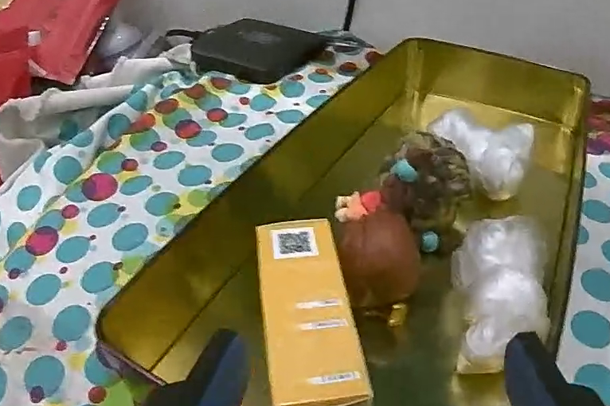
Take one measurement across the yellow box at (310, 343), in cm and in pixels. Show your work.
Actual size ≈ 3.0 cm
Edges: (265, 349), (358, 337)
Size in pixels = sqrt((358 - 265)^2 + (349 - 337)^2) = 94 px
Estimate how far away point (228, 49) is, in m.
0.445
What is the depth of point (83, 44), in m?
0.451
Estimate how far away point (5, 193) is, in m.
0.306
